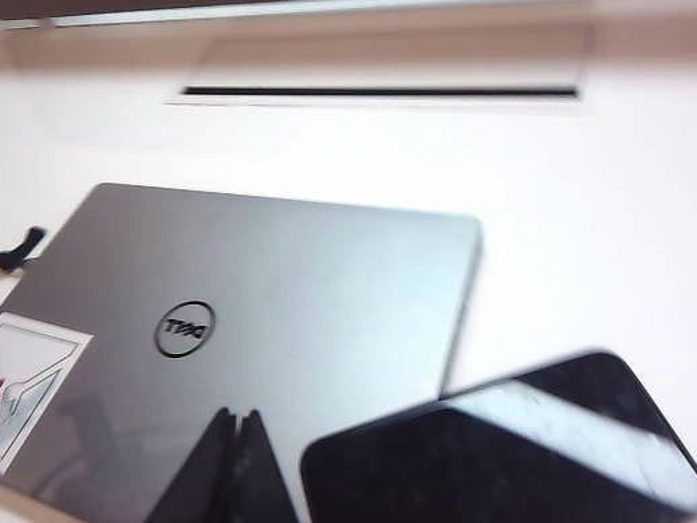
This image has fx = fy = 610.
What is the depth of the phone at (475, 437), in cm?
26.9
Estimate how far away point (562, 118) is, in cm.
43.9
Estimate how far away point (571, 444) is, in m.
0.269
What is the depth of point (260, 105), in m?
0.567
